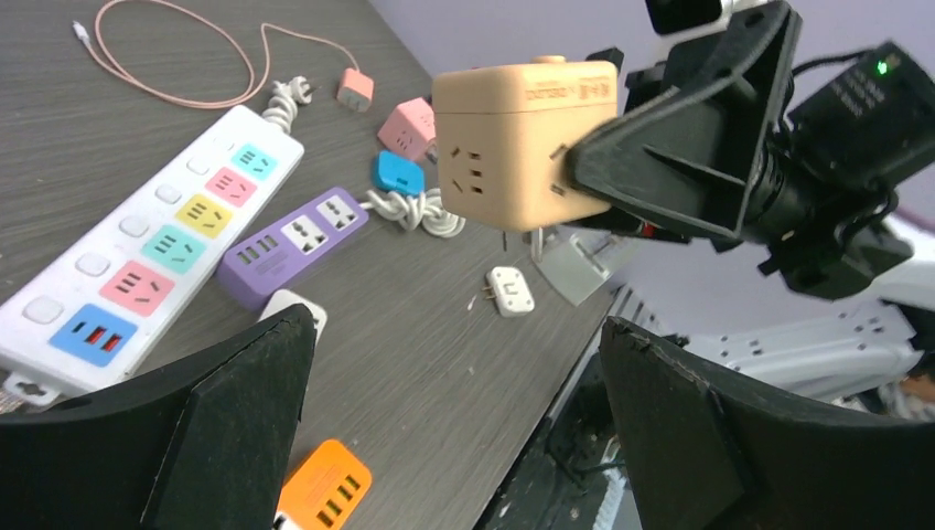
Claim one: the purple strip sits left of the cube @ 513,145. Claim two: the purple strip sits right of the cube @ 513,145. Which claim is true, the second claim or the first claim? the first claim
Is the purple strip's center x pixel coordinate greater than the cube @ 513,145's? no
If a cord tied at the lens exactly reached the purple strip, would it be too short for the cube @ 513,145? no
Suppose a person claims the cube @ 513,145 is closer to the lens than the purple strip. Is that person right or wrong? right
